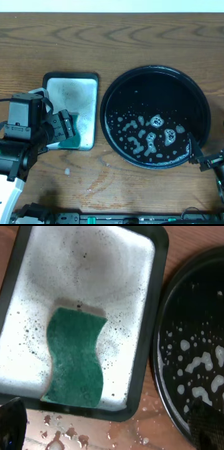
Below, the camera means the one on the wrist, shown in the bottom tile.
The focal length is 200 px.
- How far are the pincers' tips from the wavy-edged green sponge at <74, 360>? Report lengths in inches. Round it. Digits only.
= 6
